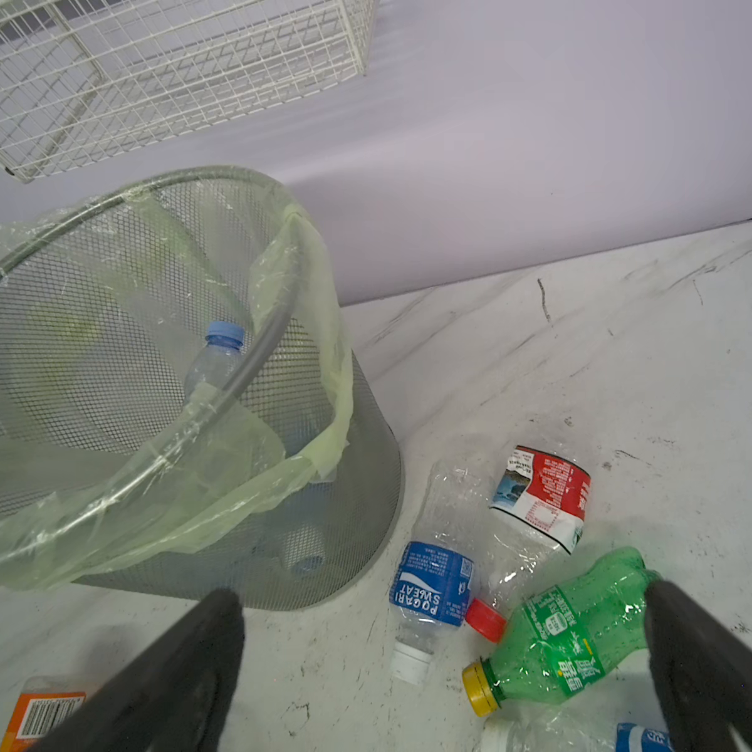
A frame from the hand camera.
1. Would panning the wrist camera slightly left bring the red-labelled bottle at x=546, y=496 nearer the image centre?
No.
2. When swapping the green bottle at x=564, y=631 and the blue-labelled bottle at x=432, y=585, which object travels toward the left of the frame: the green bottle at x=564, y=631 or the blue-labelled bottle at x=432, y=585?
The green bottle.
3. In pixel coordinates where y counts downward from the top row, which of the red-labelled bottle at x=546, y=496 or the green bottle at x=564, y=631 has the larger y value?
The green bottle.
4. If the red-labelled bottle at x=546, y=496 were pushed sideways toward the image's middle, would it go left or right?
Left.
